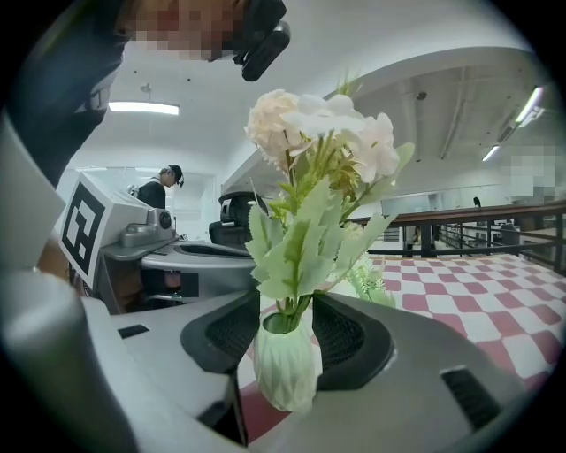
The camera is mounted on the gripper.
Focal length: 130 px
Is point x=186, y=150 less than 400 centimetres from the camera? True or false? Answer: True.
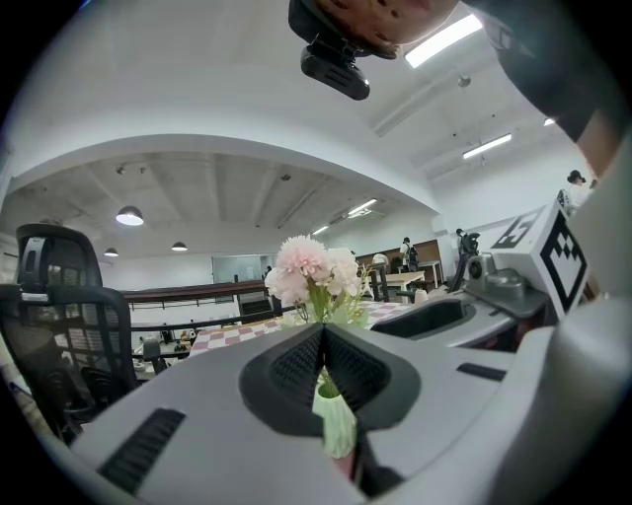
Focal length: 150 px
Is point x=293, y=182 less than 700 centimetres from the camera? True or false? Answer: True.
